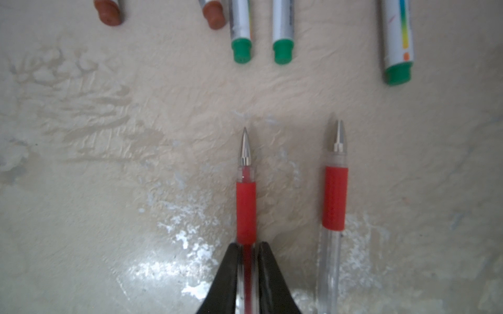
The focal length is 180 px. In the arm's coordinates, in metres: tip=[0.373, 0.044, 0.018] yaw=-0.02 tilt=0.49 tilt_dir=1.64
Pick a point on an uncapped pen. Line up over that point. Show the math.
Uncapped pen: pixel (246, 212)
Going straight down, the gripper lands at: (249, 256)
Error right in the picture ≈ 0.000 m
Error up in the picture ≈ 0.024 m
Picture right, in the arm's axes = (cos(yaw), sin(yaw)) = (cos(-0.02), sin(-0.02)) = (1.000, -0.020)
Picture up, in the arm's axes = (-sin(yaw), cos(yaw)) = (0.020, 1.000)
Move = error right · picture right + error up · picture up = 0.000 · (1.000, -0.020) + 0.024 · (0.020, 1.000) = (0.000, 0.024) m
Target = tip + move = (0.373, 0.044) + (0.000, 0.024) = (0.373, 0.068) m
Length of the move = √(0.000² + 0.024²) = 0.024 m
Lined up before the move (within 0.02 m)? 0.024 ≥ 0.02, so no
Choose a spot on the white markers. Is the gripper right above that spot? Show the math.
White markers: pixel (241, 27)
Going straight down, the gripper lands at: (249, 256)
Error right in the picture ≈ -0.004 m
Error up in the picture ≈ 0.109 m
Picture right, in the arm's axes = (cos(yaw), sin(yaw)) = (cos(-0.02), sin(-0.02)) = (1.000, -0.020)
Picture up, in the arm's axes = (-sin(yaw), cos(yaw)) = (0.020, 1.000)
Move = error right · picture right + error up · picture up = -0.004 · (1.000, -0.020) + 0.109 · (0.020, 1.000) = (-0.002, 0.109) m
Target = tip + move = (0.373, 0.044) + (-0.002, 0.109) = (0.371, 0.153) m
Length of the move = √((-0.002)² + 0.109²) = 0.109 m
Lined up (within 0.02 m)? 0.109 ≥ 0.02, so no
